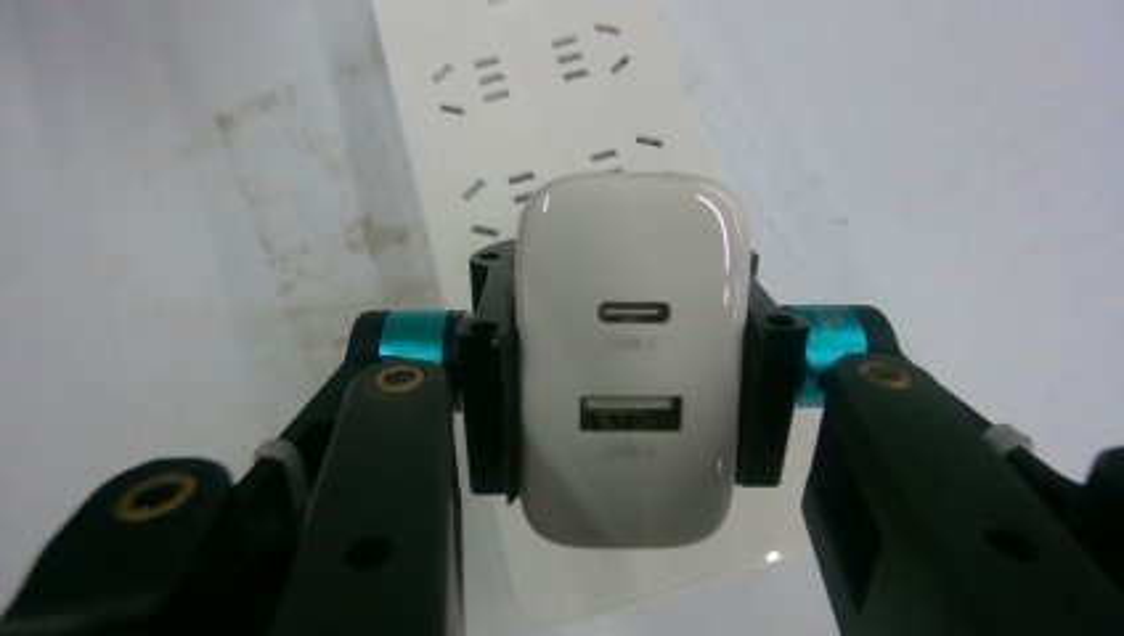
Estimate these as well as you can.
(1) For a 0.047 m opening, is the white charger at (634, 239) narrow enough? Write 1 for yes and 0 for no.
Solution: 1
(2) The white charger at (634, 239) or the power strip at (539, 96), farther from camera? Answer in a sentence.
Solution: Of the white charger at (634, 239) and the power strip at (539, 96), the one with the larger depth is the power strip.
(3) longest dimension the white charger at (634, 239)
Answer in a sentence.
Solution: The length of the white charger at (634, 239) is about 0.059 m.
